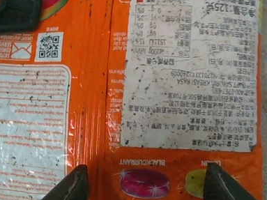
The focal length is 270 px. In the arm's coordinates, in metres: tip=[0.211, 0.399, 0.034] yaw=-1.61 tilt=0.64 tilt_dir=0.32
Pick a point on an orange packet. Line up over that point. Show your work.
Orange packet: at (180, 72)
Spot straight below the gripper: (147, 179)
Gap right in the image ≈ 0.013 m
Gap up in the image ≈ 0.038 m
Image right, in the arm's axes = (cos(yaw), sin(yaw)) = (cos(-1.61), sin(-1.61)) = (-0.039, -0.999)
Image up, in the arm's axes = (-sin(yaw), cos(yaw)) = (0.999, -0.039)
Move = gap right × image right + gap up × image up = 0.013 × (-0.039, -0.999) + 0.038 × (0.999, -0.039) = (0.037, -0.014) m
Goal = tip + move = (0.211, 0.399) + (0.037, -0.014) = (0.248, 0.385) m
Length of the move = √(0.037² + (-0.014)²) = 0.040 m
Already lined up (within 0.02 m)? 0.040 ≥ 0.02, so no
